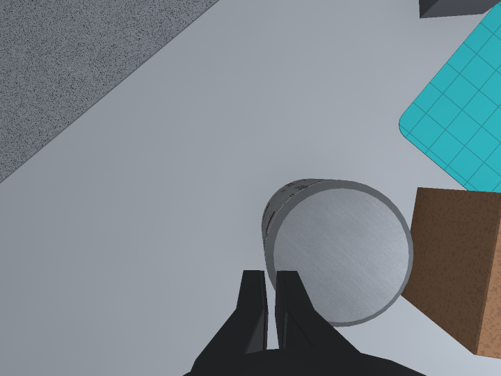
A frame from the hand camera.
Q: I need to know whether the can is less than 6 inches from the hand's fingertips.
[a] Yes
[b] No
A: a
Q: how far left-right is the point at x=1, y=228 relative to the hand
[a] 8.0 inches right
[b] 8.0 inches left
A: b
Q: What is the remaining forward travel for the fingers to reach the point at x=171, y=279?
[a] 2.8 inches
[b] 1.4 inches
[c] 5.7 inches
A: c
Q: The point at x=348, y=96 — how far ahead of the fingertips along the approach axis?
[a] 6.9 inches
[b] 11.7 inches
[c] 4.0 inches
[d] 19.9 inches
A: a
